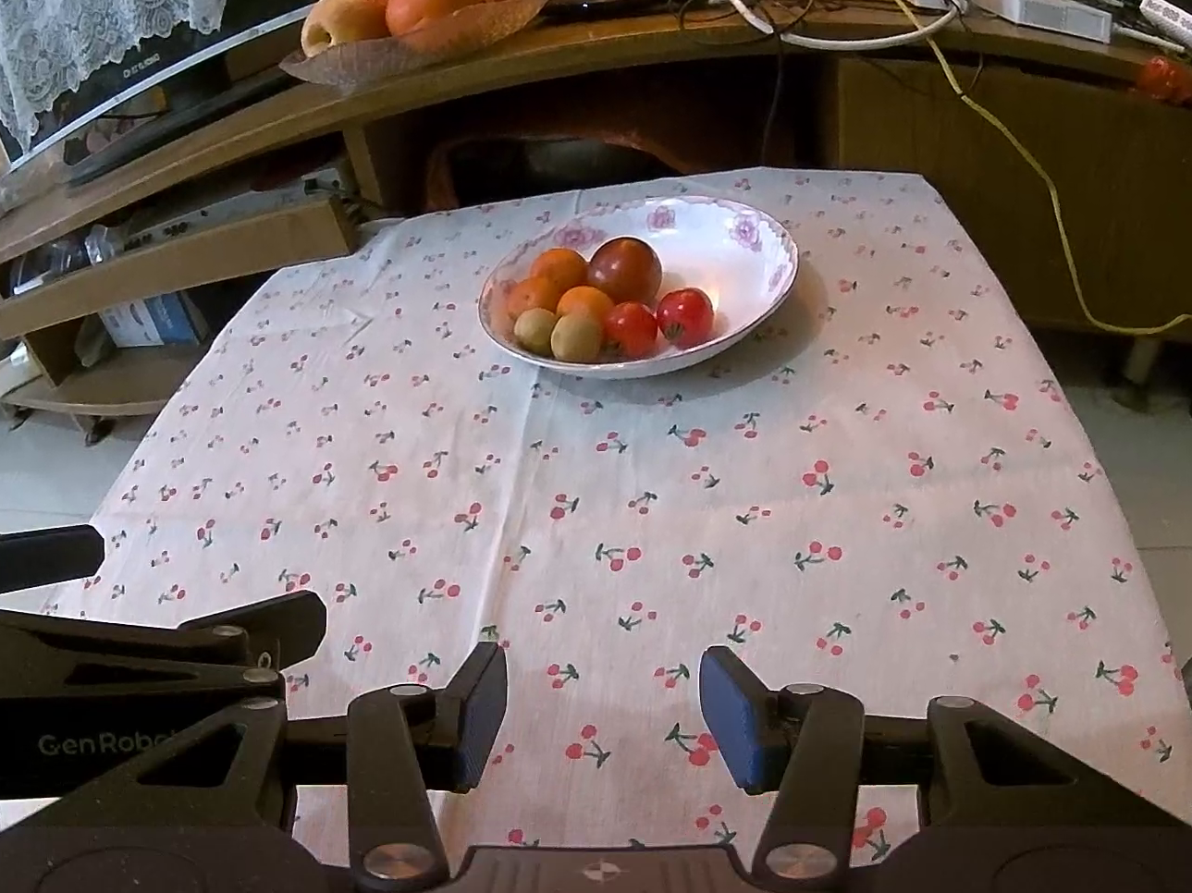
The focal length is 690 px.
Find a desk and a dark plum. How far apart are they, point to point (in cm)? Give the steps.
Desk: pixel (786, 489), depth ~ 28.5 cm
Dark plum: pixel (624, 267), depth ~ 36.3 cm
Gap in the image plane ~ 13.9 cm
Depth gap = 36.3 - 28.5 = 7.8 cm
Total distance = sqrt(gap in the image plane**2 + depth gap**2) = sqrt(13.9**2 + 7.8**2) = 15.9 cm
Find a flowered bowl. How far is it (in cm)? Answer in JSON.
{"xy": [749, 276], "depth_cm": 37.7}
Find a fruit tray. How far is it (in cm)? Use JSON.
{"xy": [416, 41], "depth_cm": 41.5}
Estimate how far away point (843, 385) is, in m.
0.32
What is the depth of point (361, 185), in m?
0.54
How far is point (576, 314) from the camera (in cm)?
33.9
